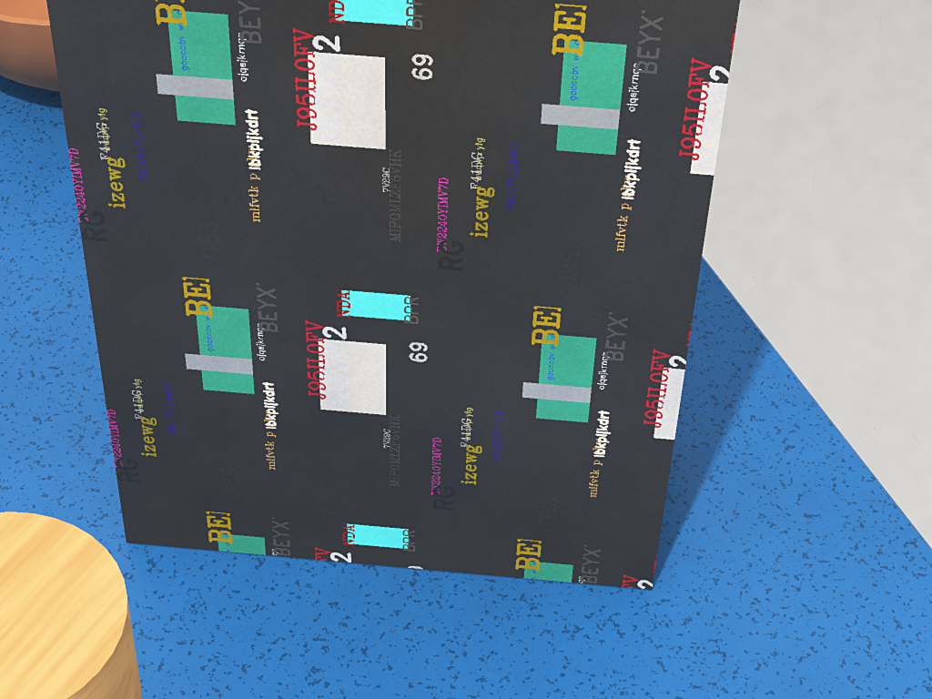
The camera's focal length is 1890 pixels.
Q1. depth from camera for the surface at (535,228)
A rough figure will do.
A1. 17 inches

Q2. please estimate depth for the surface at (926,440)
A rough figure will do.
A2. 69 inches

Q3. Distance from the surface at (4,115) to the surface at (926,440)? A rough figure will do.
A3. 49 inches

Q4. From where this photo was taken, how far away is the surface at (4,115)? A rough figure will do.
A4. 26 inches

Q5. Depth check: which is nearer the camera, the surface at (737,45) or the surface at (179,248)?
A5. the surface at (179,248)

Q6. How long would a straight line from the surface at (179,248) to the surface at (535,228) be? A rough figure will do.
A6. 3 inches

